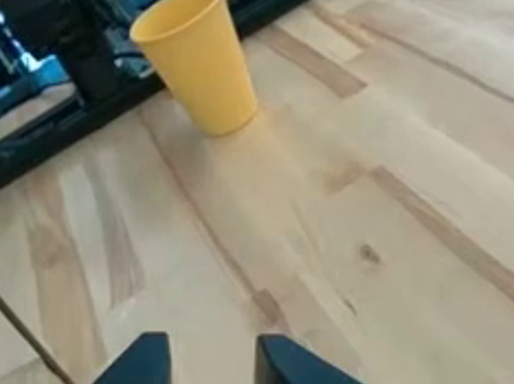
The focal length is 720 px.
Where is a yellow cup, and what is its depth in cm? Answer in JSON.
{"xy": [181, 31], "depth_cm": 54.6}
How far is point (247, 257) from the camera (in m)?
0.480
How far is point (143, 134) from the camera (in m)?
0.681
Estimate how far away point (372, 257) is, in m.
0.425
